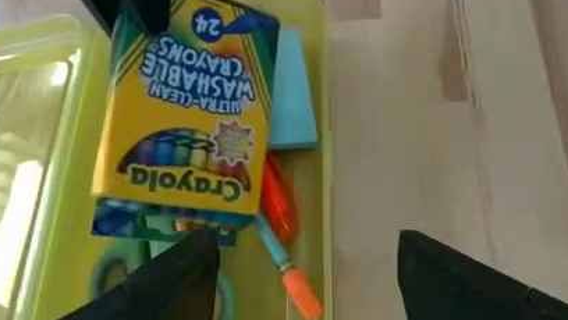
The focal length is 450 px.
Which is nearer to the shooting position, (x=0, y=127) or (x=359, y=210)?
(x=359, y=210)

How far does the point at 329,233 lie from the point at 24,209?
18.4 centimetres

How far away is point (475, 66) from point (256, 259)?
0.542ft

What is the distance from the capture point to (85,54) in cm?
30.8

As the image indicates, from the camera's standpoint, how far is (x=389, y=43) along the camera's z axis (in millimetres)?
277

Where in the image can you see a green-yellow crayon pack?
(190,107)

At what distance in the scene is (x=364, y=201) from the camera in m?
0.238

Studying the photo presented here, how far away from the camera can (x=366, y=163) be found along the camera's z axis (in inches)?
9.72

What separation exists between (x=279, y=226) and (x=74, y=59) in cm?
19.3

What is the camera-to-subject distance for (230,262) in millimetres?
234

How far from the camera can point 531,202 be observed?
22.6 centimetres

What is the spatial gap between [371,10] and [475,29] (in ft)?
0.209

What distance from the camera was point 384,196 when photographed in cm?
23.7

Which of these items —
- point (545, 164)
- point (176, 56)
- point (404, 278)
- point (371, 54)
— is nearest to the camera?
point (404, 278)

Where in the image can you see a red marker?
(279, 203)

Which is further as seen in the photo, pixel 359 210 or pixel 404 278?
pixel 359 210

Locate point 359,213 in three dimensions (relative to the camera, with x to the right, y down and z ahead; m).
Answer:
(0.039, 0.028, 0.236)

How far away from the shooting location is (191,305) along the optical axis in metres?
0.080

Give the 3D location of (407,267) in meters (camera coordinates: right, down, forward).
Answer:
(0.027, 0.024, 0.098)
